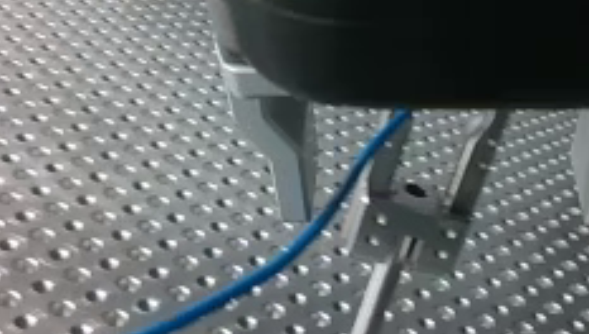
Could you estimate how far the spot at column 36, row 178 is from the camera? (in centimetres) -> The spot at column 36, row 178 sits about 37.5 centimetres away.
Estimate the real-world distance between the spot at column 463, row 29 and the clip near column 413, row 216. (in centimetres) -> I get 12.0 centimetres.
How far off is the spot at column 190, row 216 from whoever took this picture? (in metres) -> 0.375 metres.
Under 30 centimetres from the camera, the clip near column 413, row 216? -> Yes.
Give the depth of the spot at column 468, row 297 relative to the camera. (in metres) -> Somewhere near 0.368 metres.
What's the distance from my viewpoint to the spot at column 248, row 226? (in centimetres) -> Its depth is about 37.8 centimetres.
